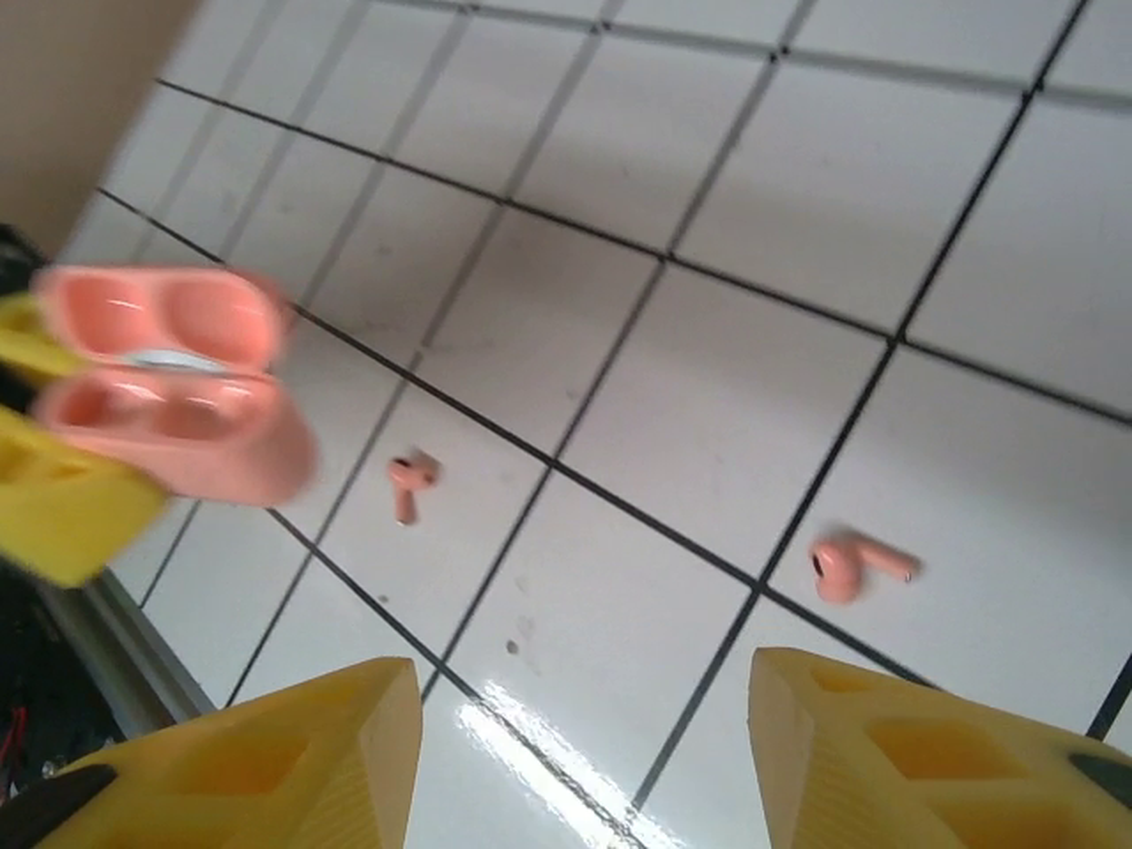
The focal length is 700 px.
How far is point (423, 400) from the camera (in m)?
0.343
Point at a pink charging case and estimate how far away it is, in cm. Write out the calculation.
Location: (179, 402)
Edge pixels: (174, 491), (177, 270)
Span in the image = √((177 - 174)² + (491 - 270)²) = 221 px
Physical span ≈ 4.8 cm
Distance = focal length × physical span / span in the image = 700 × 4.8 / 221 = 15.2 cm
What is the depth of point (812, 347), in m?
0.259
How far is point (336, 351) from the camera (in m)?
0.382
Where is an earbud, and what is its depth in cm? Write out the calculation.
Location: (839, 556)
Edge pixels: (817, 573), (907, 554)
Span in the image = √((907 - 817)² + (573 - 554)²) = 92 px
Physical span ≈ 3.1 cm
Distance = focal length × physical span / span in the image = 700 × 3.1 / 92 = 23.6 cm
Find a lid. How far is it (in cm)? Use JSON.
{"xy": [206, 319], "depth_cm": 14.6}
